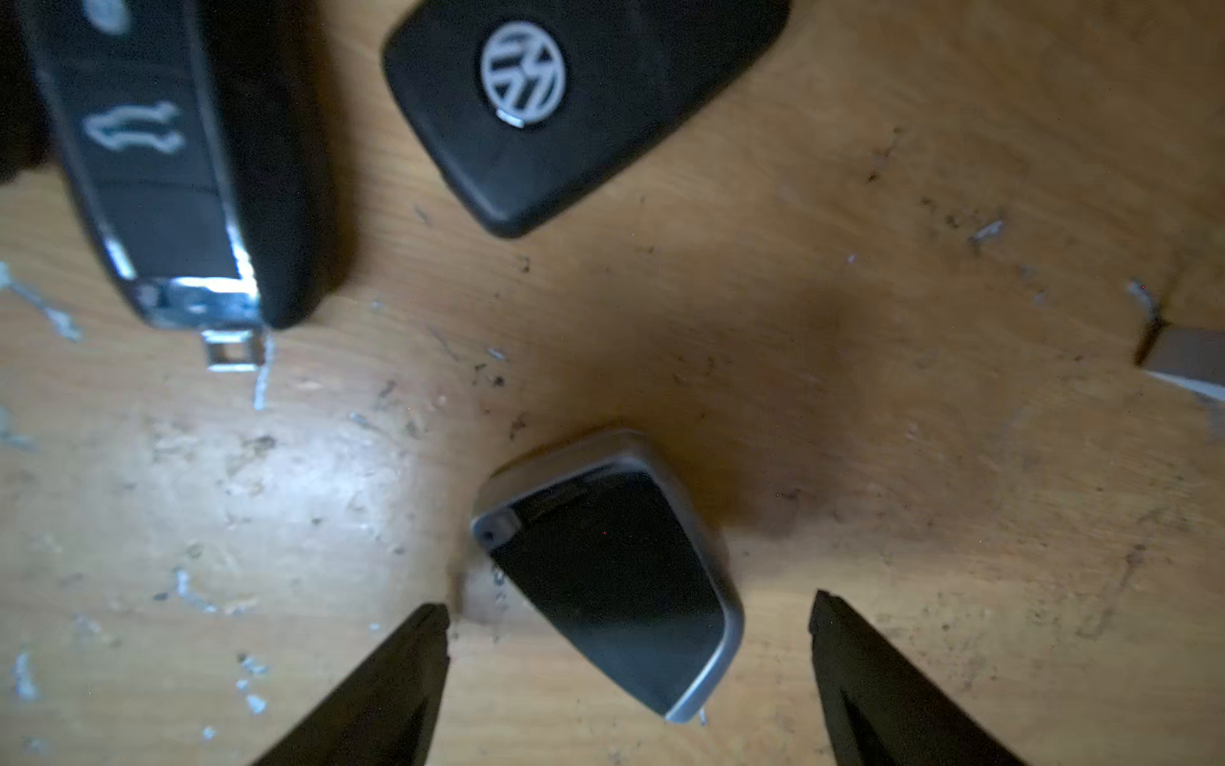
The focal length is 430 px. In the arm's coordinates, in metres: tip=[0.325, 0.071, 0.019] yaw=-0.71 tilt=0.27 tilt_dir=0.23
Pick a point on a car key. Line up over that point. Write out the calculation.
Car key: pixel (610, 576)
Going straight down, the gripper lands at: (622, 621)
Gap right in the image ≈ -0.003 m
Gap up in the image ≈ 0.012 m
Image right, in the arm's axes = (cos(yaw), sin(yaw)) = (cos(-0.71), sin(-0.71)) = (0.758, -0.652)
Image up, in the arm's axes = (-sin(yaw), cos(yaw)) = (0.652, 0.758)
Move = gap right * image right + gap up * image up = -0.003 * (0.758, -0.652) + 0.012 * (0.652, 0.758) = (0.006, 0.011) m
Target = tip + move = (0.325, 0.071) + (0.006, 0.011) = (0.331, 0.082) m
Distance to move = sqrt(0.006^2 + 0.011^2) = 0.013 m
Lined up to begin with (within 0.02 m)? 0.013 < 0.02, so yes
